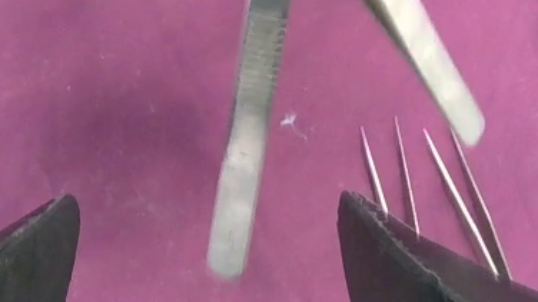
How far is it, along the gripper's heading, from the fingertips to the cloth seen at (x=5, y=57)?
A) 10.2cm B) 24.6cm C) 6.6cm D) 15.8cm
C) 6.6cm
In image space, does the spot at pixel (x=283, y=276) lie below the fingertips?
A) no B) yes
B) yes
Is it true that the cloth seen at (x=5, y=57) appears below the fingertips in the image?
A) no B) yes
A) no
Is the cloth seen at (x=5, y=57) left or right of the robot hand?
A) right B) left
B) left
